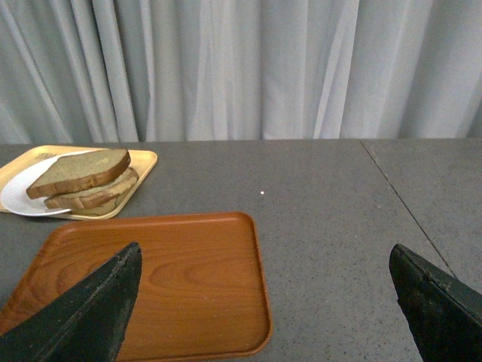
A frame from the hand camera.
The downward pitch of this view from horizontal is 33 deg.
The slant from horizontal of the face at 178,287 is 1 deg.
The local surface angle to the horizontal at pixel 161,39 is 86 deg.
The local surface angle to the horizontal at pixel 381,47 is 85 deg.
